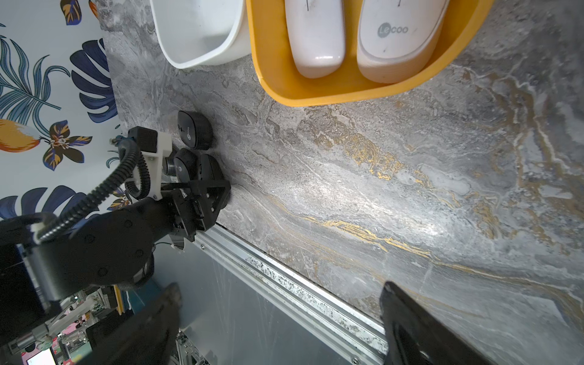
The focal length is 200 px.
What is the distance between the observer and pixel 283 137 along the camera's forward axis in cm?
27.0

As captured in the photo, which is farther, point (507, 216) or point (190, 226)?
point (190, 226)

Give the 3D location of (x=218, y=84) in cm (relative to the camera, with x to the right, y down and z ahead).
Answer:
(-10.1, -13.6, 31.4)

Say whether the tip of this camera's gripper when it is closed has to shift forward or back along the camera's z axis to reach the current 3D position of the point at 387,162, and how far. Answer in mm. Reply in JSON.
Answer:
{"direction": "forward", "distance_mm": 112}

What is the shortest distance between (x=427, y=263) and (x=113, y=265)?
306mm

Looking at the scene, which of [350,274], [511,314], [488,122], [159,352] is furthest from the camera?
[350,274]

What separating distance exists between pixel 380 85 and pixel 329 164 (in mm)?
92

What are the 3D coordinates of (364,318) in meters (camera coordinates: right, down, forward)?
(0.106, 0.170, 0.267)

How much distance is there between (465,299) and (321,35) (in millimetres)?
268

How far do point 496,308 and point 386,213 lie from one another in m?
0.116

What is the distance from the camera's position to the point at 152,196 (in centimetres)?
26.4

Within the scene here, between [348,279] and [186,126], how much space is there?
0.329 meters

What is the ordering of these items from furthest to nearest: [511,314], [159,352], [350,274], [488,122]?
[350,274]
[511,314]
[488,122]
[159,352]

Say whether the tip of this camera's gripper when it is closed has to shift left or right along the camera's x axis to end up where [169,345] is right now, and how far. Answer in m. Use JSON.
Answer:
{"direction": "left", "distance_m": 0.048}

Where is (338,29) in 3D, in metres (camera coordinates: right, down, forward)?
(0.048, -0.120, 0.176)

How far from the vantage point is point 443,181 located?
18.3 cm

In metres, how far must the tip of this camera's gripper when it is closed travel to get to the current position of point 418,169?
0.170

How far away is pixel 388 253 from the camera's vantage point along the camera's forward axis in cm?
22.9

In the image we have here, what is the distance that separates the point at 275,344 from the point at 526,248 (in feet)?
1.326

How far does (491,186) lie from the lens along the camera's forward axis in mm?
166

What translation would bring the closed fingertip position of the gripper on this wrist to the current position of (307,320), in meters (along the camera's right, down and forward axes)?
(0.039, 0.162, 0.232)

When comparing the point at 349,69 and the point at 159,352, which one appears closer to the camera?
the point at 159,352

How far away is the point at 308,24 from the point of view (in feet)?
0.600

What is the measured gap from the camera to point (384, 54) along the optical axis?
0.515 feet

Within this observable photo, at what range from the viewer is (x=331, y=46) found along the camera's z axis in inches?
7.15

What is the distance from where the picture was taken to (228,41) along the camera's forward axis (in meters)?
0.202

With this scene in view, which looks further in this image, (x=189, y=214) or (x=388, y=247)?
(x=189, y=214)
